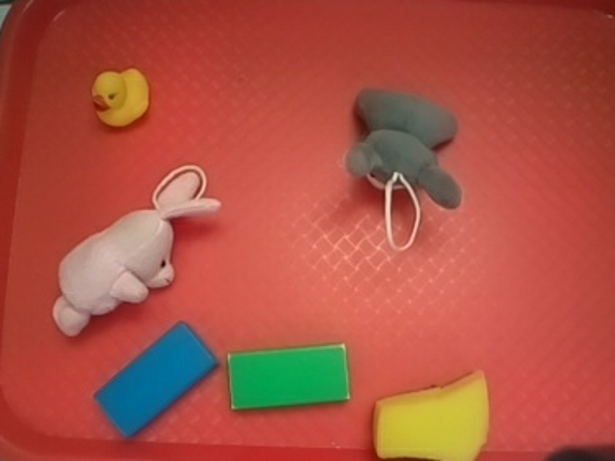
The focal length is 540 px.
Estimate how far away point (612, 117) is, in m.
0.316
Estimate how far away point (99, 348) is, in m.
0.298
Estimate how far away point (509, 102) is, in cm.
31.5
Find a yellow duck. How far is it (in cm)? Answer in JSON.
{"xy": [118, 91], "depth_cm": 30.1}
